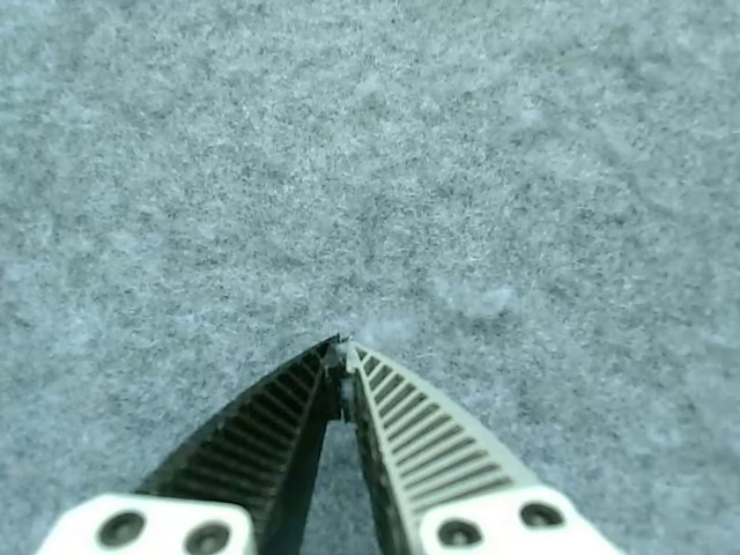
Is the spot at pixel column 271, row 465 more than 20 centimetres from where the picture was taken?

No

How far away does the spot at pixel column 548, row 398 sit from the point where this was shot in cm?

13.0 centimetres

Which is at a greater distance from the camera, the spot at pixel column 205, row 463 or the spot at pixel column 577, row 368?

The spot at pixel column 577, row 368

In this picture, how far from the camera is the spot at pixel column 353, row 163 in cm?

13.3 centimetres

